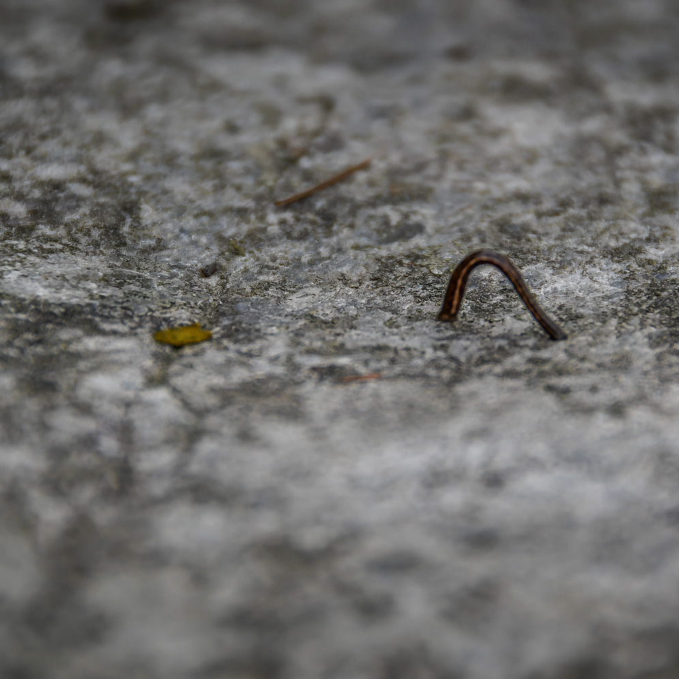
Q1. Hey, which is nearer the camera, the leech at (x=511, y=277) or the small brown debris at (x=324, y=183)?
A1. I'd say the leech.

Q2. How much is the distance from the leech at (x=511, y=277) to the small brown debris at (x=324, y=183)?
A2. I'd say 1.4 inches.

